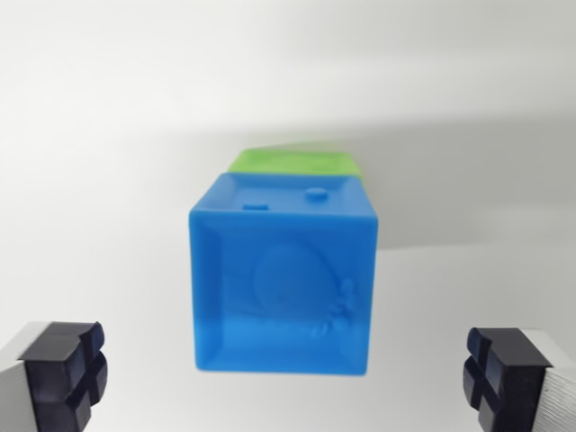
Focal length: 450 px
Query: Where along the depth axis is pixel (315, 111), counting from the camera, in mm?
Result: Close to 218 mm.
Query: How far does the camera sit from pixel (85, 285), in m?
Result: It's roughly 0.245 m from the lens.
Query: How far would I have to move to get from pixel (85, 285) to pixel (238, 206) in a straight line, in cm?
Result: 15.0 cm
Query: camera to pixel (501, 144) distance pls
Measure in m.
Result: Around 0.222 m.
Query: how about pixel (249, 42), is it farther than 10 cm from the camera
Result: yes
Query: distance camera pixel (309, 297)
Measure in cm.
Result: It's 13.6 cm away.
